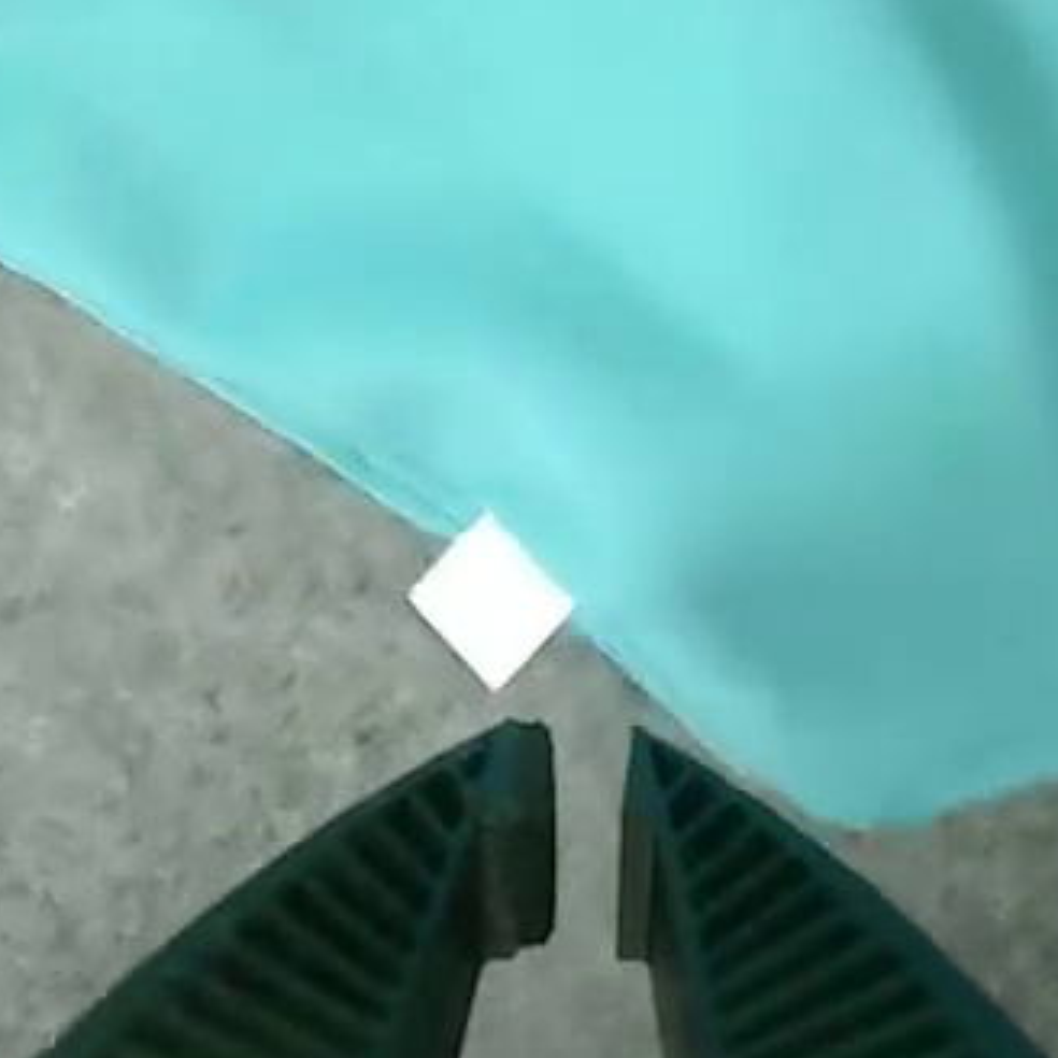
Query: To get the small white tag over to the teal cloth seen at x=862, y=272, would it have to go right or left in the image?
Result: right
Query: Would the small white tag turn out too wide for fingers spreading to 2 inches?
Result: Nope.
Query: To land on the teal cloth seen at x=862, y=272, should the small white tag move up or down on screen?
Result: up
